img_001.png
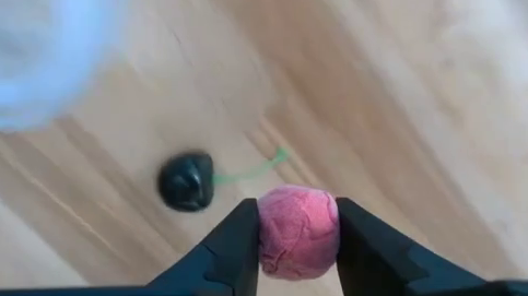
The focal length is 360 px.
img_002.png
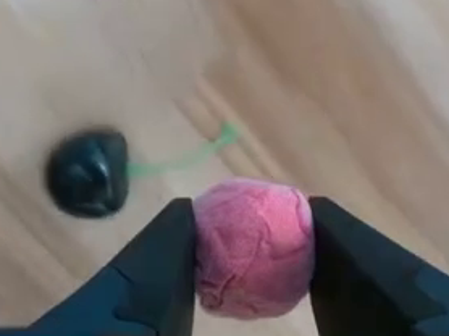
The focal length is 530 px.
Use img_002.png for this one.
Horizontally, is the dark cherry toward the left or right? Left
